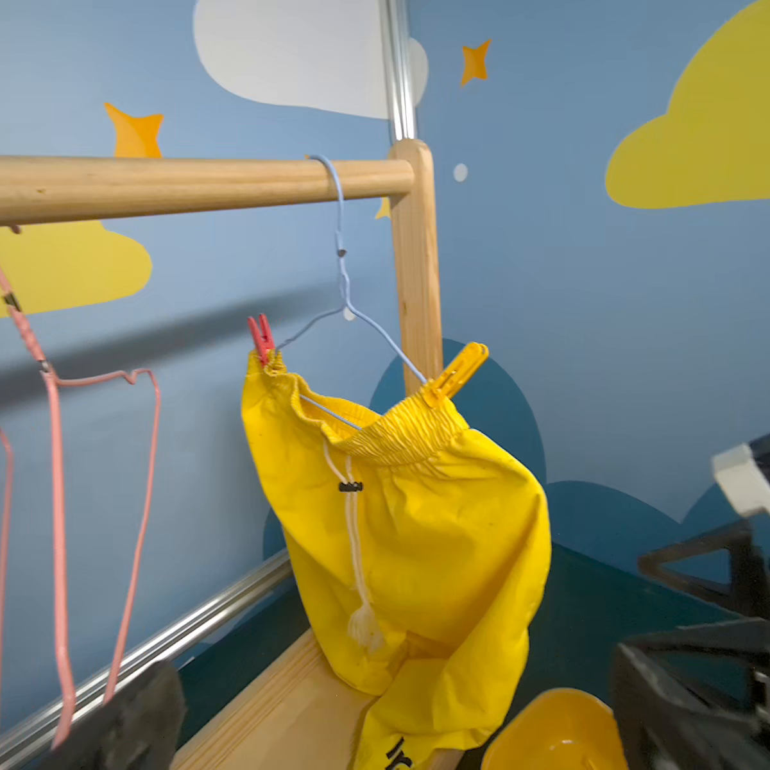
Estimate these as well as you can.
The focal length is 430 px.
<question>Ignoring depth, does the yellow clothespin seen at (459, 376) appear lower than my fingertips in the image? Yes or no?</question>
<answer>No.</answer>
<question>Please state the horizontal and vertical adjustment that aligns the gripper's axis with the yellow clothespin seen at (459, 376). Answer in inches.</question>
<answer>It's 1.9 inches to the right and 1.2 inches down in the gripper's frame.</answer>
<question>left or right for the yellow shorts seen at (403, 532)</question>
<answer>Right.</answer>
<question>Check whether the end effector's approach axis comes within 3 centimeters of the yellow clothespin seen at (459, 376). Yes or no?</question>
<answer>no</answer>
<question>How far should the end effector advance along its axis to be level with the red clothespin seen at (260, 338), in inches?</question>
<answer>The red clothespin seen at (260, 338): 15.1 inches.</answer>
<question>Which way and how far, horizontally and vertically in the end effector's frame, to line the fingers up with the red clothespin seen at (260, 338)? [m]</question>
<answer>In the end effector's frame, pointing the fingers straight at the red clothespin seen at (260, 338) calls for a shift of 0.141 meters to the left and 0.049 meters down.</answer>
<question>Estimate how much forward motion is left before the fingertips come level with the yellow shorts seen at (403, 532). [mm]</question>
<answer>About 237 millimeters along the axis.</answer>
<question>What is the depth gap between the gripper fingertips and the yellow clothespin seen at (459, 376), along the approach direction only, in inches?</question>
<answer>The yellow clothespin seen at (459, 376): 9.2 inches.</answer>
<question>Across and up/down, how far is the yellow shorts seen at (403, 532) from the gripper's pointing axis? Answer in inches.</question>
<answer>The sideways and vertical offset from the gripper's axis to the yellow shorts seen at (403, 532) is 0.4 inches to the right and 6.7 inches down.</answer>
